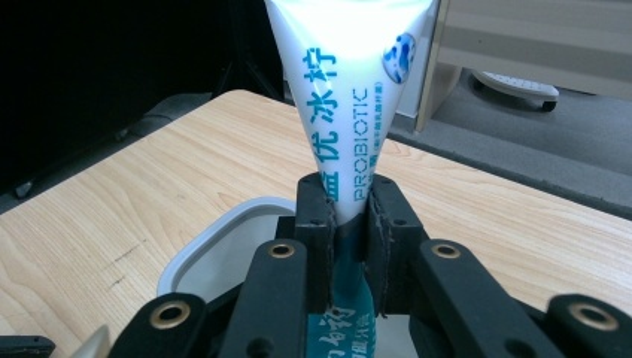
Q1. From where this photo was taken, how far away is the surface at (552, 221)? Tell me briefly.
A1. 0.3 m from the camera.

Q2. Tell me the distance between the camera and the surface at (64, 118). Tell me briefly.
A2. Close to 1.2 m.

Q3. The surface at (204, 67) — depth? Tell me briefly.
A3. Looks like 1.6 m.

Q4. what depth is the surface at (498, 35) at
Tell me briefly.
A4. 1.1 m.

Q5. Which has the larger depth value, the surface at (400, 134) or the surface at (595, 52)? Tell me briefly.
A5. The surface at (400, 134) is the more distant one.

Q6. I'd like the distance from the camera to the surface at (519, 134). Tell me briefly.
A6. The camera is 1.4 m from the surface at (519, 134).

